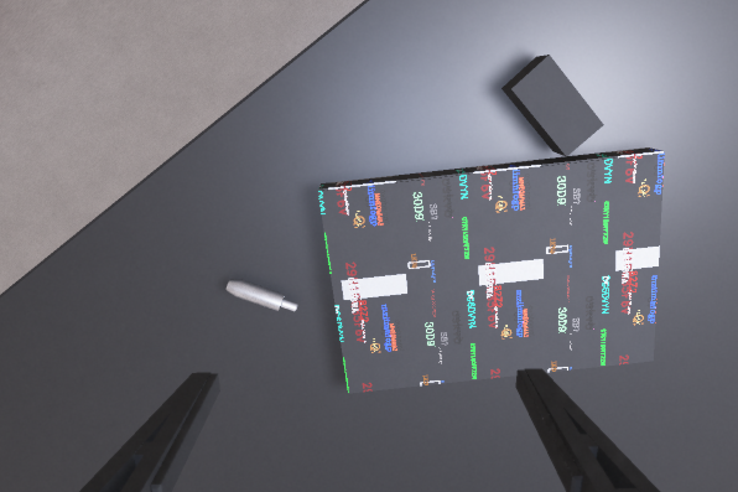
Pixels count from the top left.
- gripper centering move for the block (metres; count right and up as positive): 0.11, 0.05
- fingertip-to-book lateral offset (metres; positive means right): 0.08
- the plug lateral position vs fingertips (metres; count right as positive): -0.07
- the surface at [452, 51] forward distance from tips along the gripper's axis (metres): 0.21
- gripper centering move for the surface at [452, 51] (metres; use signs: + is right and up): 0.05, 0.08
